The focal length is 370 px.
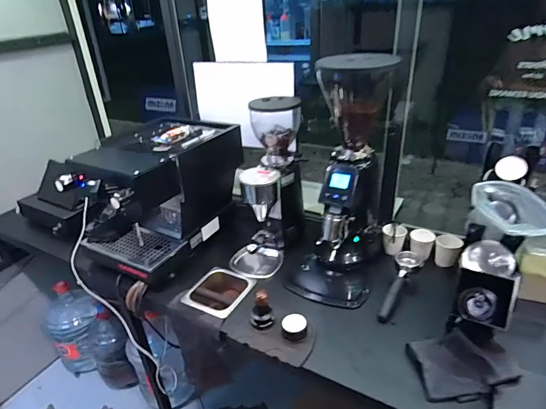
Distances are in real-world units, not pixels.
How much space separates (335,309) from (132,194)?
0.627 meters

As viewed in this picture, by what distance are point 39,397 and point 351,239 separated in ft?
5.921

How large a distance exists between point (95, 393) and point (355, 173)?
1.714m

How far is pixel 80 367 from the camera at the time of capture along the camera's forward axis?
197.7 cm

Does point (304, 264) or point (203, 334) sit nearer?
point (203, 334)

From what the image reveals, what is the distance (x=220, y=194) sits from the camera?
1.286m

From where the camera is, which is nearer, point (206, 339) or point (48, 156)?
point (206, 339)

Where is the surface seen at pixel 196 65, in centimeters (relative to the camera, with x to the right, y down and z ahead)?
(-28.8, -52.0, 139.5)

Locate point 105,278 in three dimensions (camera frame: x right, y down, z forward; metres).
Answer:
(-0.567, 0.253, 1.234)

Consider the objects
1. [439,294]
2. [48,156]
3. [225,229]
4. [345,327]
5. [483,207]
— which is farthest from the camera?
[48,156]

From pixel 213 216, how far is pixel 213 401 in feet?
3.017

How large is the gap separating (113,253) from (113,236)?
61mm

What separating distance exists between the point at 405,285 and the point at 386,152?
0.415 meters

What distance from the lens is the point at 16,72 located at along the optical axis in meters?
1.608

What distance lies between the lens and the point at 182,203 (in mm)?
1088

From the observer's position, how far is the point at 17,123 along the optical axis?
163.8 centimetres

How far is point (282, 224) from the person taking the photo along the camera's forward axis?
1181 millimetres

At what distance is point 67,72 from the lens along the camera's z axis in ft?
5.691

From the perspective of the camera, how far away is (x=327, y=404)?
5.224 ft

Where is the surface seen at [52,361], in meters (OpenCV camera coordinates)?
(-1.191, 0.845, 1.943)

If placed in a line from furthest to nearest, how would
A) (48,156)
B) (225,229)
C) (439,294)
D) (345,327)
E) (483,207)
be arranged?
(48,156) > (225,229) > (439,294) > (345,327) > (483,207)

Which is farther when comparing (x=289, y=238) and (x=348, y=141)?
(x=289, y=238)

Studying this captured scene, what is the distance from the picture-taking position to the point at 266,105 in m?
1.102
